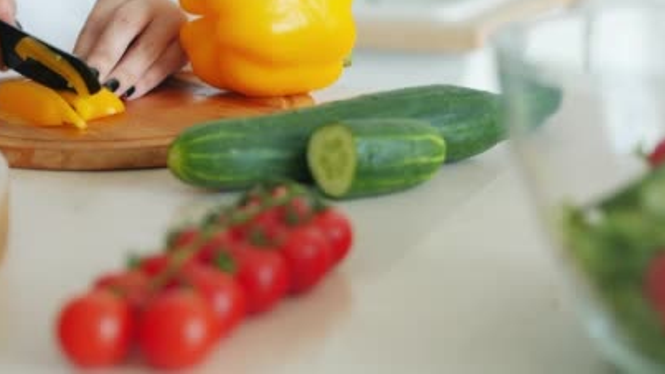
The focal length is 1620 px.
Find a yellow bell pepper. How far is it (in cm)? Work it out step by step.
Location: (269, 23)
Edges: (180, 30), (353, 22)
Size in the image = √((353 - 180)² + (30 - 22)²) = 173 px
Actual size ≈ 9.8 cm
Distance = focal length · actual size / size in the image = 1620 · 9.8 / 173 = 91.8 cm
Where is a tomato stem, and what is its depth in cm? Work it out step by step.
Location: (230, 223)
Edges: (149, 282), (301, 185)
Size in the image = √((301 - 149)² + (282 - 185)²) = 180 px
Actual size ≈ 7.4 cm
Distance = focal length · actual size / size in the image = 1620 · 7.4 / 180 = 66.6 cm
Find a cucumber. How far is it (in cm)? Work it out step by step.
Location: (292, 130)
Edges: (167, 160), (556, 98)
Size in the image = √((556 - 167)² + (160 - 98)²) = 394 px
Actual size ≈ 19.1 cm
Distance = focal length · actual size / size in the image = 1620 · 19.1 / 394 = 78.5 cm
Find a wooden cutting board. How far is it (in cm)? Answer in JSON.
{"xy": [101, 135], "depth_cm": 85.3}
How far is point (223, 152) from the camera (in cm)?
76.6
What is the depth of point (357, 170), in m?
0.753
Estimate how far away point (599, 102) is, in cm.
62.0
